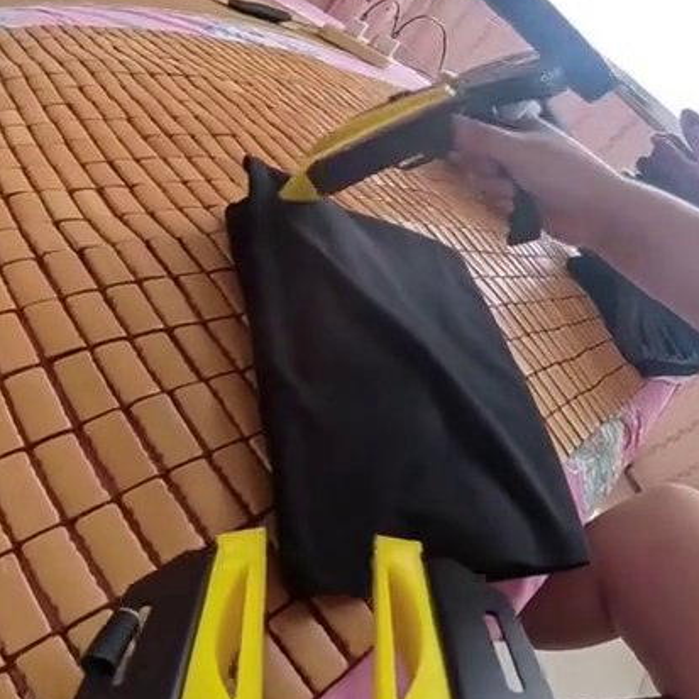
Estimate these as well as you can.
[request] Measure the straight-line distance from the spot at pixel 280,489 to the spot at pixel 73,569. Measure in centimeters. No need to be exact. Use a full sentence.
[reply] The straight-line distance between the spot at pixel 280,489 and the spot at pixel 73,569 is 11 cm.
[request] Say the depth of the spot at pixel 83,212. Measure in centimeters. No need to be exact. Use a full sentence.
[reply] The estimated depth of the spot at pixel 83,212 from the camera is 32 cm.
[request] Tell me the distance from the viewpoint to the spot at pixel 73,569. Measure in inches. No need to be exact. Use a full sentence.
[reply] In camera coordinates, the spot at pixel 73,569 has a depth of 6 in.
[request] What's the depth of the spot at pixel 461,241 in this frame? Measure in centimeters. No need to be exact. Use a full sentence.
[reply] Along the camera's viewing axis, the spot at pixel 461,241 is 60 cm out.
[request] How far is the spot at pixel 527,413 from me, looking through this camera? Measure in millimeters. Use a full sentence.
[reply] Seen from the camera, the spot at pixel 527,413 lies at a depth of 396 mm.
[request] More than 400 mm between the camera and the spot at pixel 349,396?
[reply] No.
